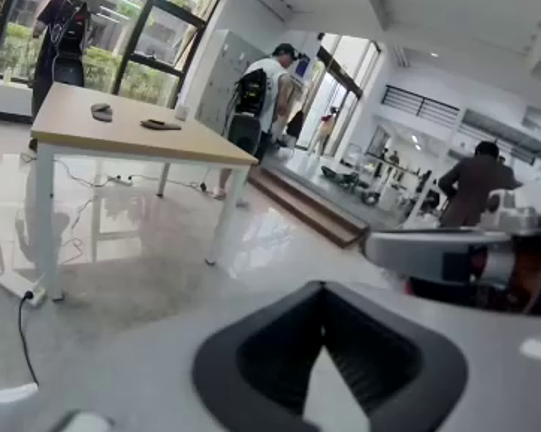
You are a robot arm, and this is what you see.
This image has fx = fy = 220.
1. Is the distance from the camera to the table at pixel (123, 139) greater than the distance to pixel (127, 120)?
No.
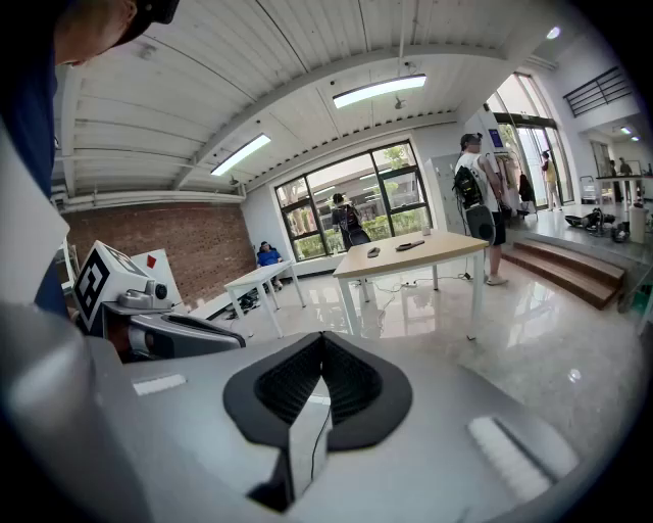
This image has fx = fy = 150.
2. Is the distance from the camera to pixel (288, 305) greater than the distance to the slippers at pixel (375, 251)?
Yes.
